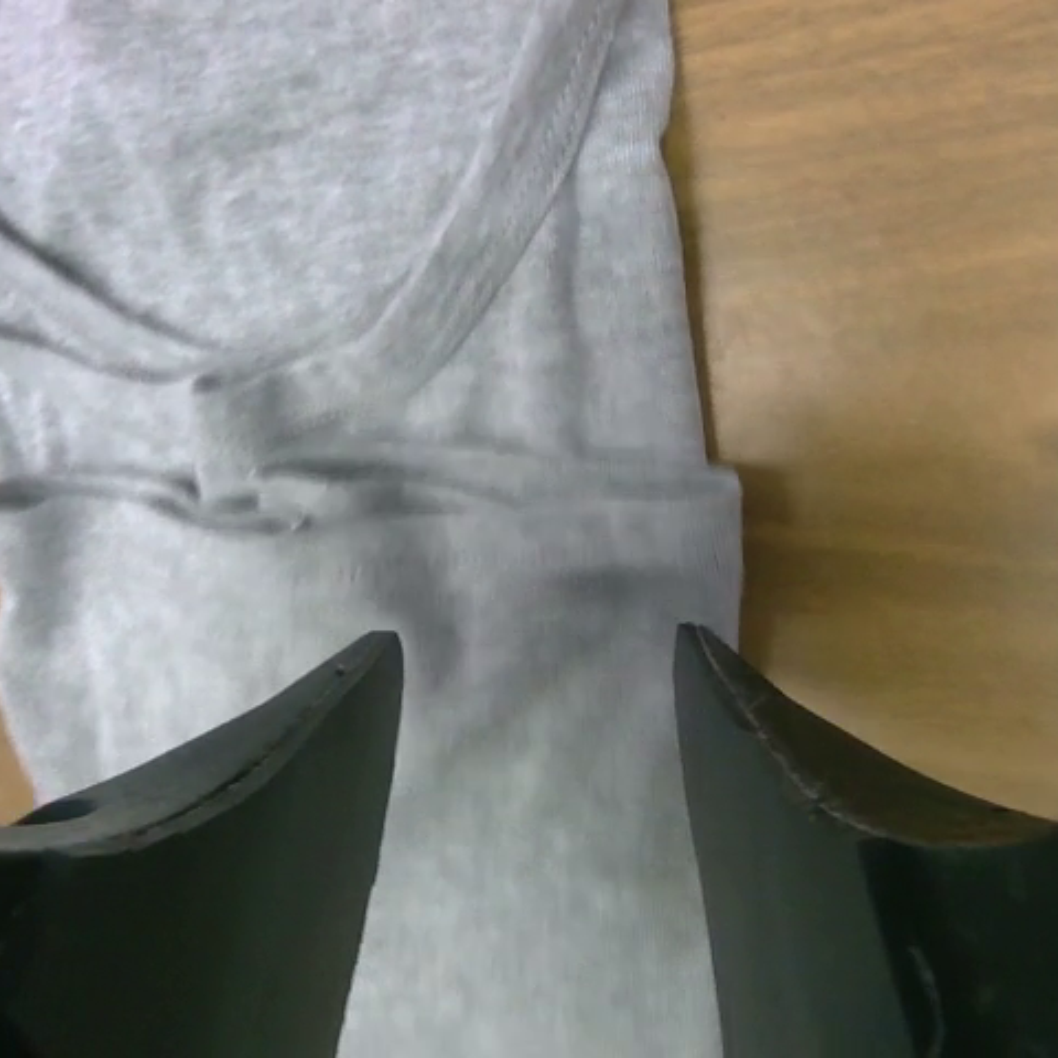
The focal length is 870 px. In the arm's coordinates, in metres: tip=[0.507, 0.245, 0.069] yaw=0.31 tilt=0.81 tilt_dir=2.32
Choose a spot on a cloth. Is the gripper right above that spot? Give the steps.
Cloth: at (296, 265)
Going straight down, the gripper lands at: (598, 610)
Error right in the picture ≈ -0.070 m
Error up in the picture ≈ 0.072 m
Picture right, in the arm's axes = (cos(yaw), sin(yaw)) = (cos(0.31), sin(0.31)) = (0.952, 0.305)
Picture up, in the arm's axes = (-sin(yaw), cos(yaw)) = (-0.305, 0.952)
Move = error right · picture right + error up · picture up = -0.070 · (0.952, 0.305) + 0.072 · (-0.305, 0.952) = (-0.089, 0.047) m
Target = tip + move = (0.507, 0.245) + (-0.089, 0.047) = (0.418, 0.292) m
Length of the move = √((-0.089)² + 0.047²) = 0.101 m
Lined up (within 0.02 m)? 0.101 ≥ 0.02, so no
